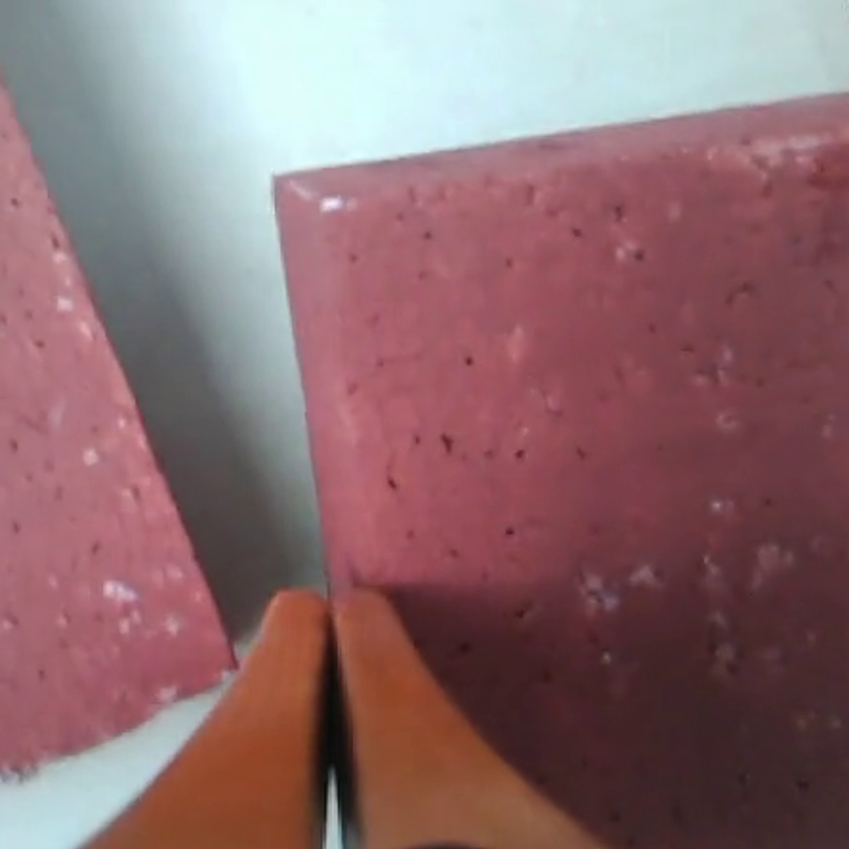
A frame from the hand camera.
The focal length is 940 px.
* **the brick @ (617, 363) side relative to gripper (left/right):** Right
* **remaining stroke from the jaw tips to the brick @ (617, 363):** 8 millimeters
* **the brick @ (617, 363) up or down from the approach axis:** Up
